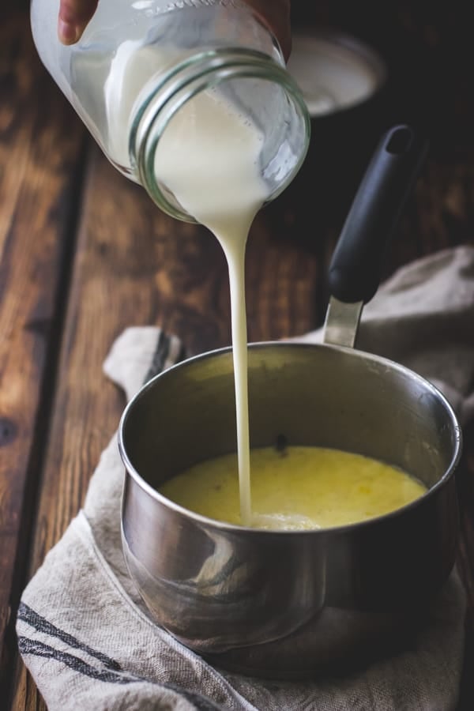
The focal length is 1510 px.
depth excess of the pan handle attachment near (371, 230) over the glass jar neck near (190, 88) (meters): 0.123
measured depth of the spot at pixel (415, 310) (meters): 0.953
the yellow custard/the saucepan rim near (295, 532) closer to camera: saucepan rim
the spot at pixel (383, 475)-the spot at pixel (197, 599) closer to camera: spot at pixel (197, 599)
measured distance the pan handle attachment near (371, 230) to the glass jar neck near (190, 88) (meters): 0.162
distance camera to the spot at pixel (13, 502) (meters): 0.826
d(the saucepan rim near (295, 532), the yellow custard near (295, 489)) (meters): 0.165
